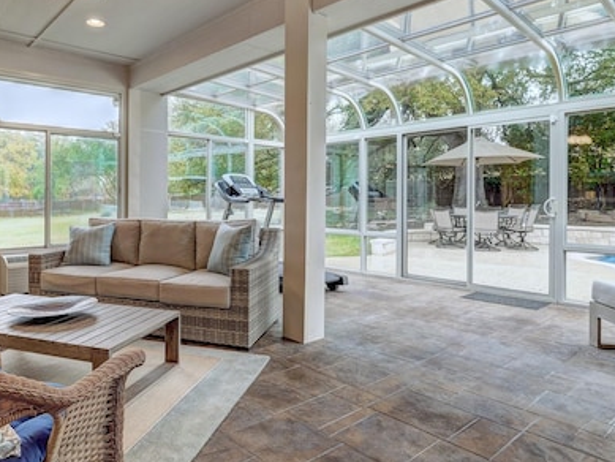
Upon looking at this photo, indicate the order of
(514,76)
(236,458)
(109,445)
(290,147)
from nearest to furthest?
(109,445), (236,458), (290,147), (514,76)

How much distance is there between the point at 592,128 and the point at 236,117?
4676 millimetres

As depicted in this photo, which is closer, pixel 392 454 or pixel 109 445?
pixel 109 445

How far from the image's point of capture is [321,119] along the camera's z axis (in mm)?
3515

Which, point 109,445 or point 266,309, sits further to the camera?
point 266,309

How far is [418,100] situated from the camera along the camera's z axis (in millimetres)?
6191

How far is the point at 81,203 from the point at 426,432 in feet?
15.6

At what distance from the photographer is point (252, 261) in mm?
3541

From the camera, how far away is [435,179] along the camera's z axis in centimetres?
612

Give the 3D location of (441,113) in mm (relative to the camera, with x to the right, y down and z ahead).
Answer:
(1715, -1578, 6021)

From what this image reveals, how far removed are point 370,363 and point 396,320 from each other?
117 cm

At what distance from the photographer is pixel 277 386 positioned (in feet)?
8.91

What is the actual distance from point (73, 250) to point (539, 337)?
4130 millimetres

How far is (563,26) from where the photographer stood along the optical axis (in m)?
4.64

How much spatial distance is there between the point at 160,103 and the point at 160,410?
4.70 m

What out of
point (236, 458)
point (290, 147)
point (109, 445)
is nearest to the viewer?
point (109, 445)

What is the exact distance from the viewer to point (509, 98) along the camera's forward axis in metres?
5.54

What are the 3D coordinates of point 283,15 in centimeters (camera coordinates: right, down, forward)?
(-22, -183, 358)

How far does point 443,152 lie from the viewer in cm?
605

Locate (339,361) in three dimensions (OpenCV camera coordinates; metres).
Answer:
(0.19, 0.90, 3.18)

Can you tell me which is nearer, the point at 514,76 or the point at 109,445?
the point at 109,445

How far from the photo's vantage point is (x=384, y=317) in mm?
4389

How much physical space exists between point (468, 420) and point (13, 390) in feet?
7.35
